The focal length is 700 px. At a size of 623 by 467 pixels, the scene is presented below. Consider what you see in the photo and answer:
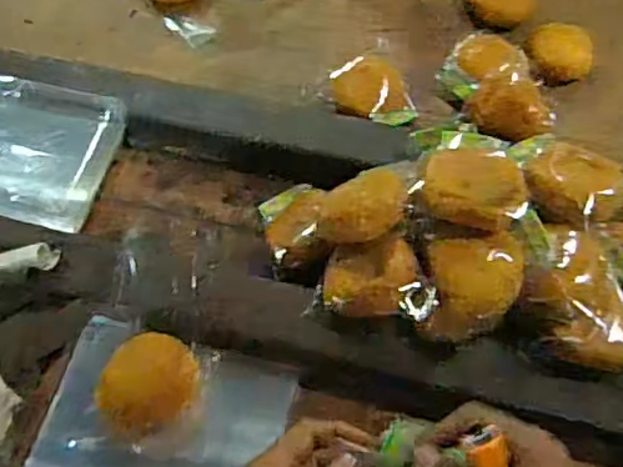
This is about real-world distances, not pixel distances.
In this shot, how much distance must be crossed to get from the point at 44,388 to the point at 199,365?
123 millimetres

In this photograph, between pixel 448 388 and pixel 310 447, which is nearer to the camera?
pixel 310 447

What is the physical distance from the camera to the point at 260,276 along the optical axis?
62.7 cm

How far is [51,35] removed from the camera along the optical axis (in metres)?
0.780

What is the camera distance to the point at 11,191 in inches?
26.49

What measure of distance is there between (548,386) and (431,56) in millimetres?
373

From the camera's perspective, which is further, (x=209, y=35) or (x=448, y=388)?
(x=209, y=35)

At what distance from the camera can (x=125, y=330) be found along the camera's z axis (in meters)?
0.600

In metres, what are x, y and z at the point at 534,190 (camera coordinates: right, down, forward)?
(0.186, -0.038, 0.586)

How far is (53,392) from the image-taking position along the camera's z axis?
23.67 inches

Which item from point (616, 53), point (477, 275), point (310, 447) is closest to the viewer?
point (310, 447)

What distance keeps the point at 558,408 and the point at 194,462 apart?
0.958 ft

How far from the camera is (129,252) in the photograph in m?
0.607

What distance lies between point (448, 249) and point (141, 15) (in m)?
0.472

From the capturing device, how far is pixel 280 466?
45.0 cm

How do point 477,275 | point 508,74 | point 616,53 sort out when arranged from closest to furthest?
point 477,275
point 508,74
point 616,53

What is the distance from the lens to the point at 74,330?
0.605 m

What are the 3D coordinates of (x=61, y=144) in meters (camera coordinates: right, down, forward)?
(-0.239, -0.088, 0.672)

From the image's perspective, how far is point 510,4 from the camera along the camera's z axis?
2.693 feet

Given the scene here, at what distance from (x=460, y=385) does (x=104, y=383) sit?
0.938 feet

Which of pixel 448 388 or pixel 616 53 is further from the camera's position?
pixel 616 53

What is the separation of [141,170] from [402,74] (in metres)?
0.299

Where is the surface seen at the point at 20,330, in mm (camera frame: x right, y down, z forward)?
(-229, 72, 578)
